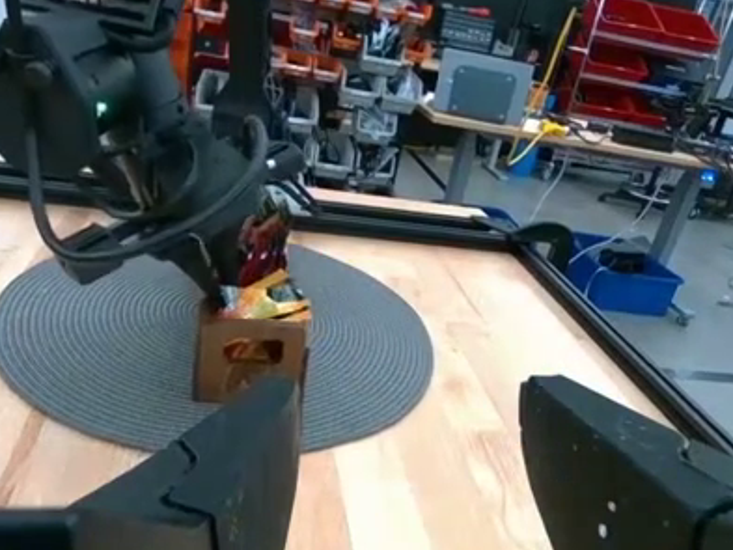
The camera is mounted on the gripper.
At what distance from the camera does the surface at (273, 276) appear?
=> Roughly 45.6 centimeters.
Distance between the surface at (314, 137) and the surface at (273, 276) please
=> 178.1 centimeters
Is the surface at (431, 71) farther from the camera than the surface at (534, 336), or is it the other way around?
=> I'd go with the surface at (431, 71).
Depth estimate for the surface at (448, 237), please.
=> Depth: 79.0 centimeters.
What's the distance between the surface at (97, 366) and the surface at (431, 71)?
=> Around 207.1 centimeters, point to point.
What is the distance between the camera and the surface at (314, 137)?
=> Estimated at 216.2 centimeters.
distance camera the surface at (109, 470)
=> Estimated at 34.8 centimeters.
